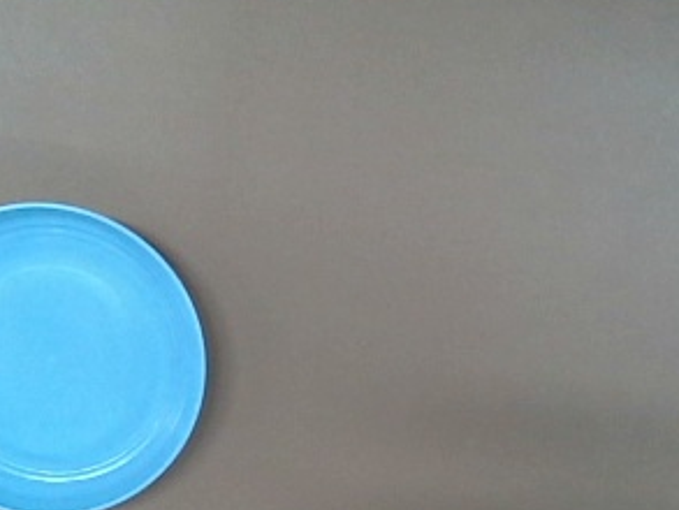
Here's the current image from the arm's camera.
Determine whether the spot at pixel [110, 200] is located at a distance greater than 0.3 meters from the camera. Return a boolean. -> true
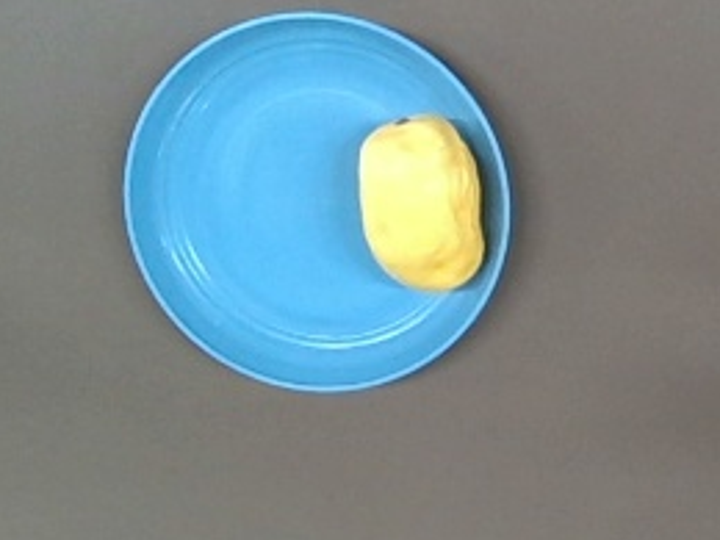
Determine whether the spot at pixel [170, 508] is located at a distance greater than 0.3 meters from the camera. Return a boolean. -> true
